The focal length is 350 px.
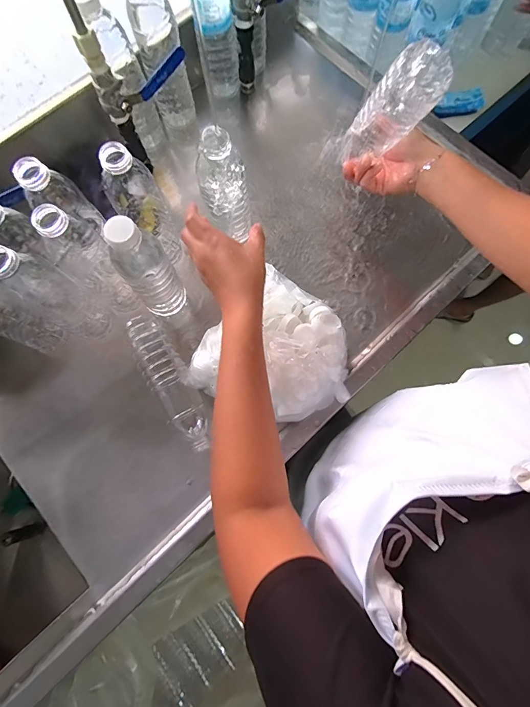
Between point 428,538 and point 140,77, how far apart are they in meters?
0.685

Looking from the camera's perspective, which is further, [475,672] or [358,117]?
[358,117]

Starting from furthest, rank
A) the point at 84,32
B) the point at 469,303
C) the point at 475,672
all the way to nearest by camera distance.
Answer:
1. the point at 469,303
2. the point at 84,32
3. the point at 475,672

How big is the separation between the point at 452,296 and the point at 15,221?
1.955ft

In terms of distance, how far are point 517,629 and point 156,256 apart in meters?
0.459

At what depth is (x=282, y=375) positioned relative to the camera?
435 millimetres

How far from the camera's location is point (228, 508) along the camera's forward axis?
31.1cm

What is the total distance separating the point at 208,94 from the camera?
63.8 centimetres

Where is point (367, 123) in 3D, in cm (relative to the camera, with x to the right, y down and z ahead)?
(12.2, -27.5, 41.6)

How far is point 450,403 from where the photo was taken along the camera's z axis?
0.313 metres

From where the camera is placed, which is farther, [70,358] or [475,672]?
[70,358]

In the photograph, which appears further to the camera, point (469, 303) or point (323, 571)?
point (469, 303)

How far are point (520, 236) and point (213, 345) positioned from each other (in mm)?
374

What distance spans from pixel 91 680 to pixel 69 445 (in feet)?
1.706

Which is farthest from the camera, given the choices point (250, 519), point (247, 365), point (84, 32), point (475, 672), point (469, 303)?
point (469, 303)

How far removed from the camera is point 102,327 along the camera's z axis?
1.775 feet

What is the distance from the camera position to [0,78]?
1.738ft

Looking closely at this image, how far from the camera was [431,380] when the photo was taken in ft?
4.960

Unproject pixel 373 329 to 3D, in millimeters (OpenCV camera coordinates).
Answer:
(167, -37, 539)

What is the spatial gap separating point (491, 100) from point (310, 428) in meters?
0.808

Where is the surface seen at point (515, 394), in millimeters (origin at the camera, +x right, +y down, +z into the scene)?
(195, 32, 271)

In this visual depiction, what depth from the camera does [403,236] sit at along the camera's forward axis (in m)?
0.576

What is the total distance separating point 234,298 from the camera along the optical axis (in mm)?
377
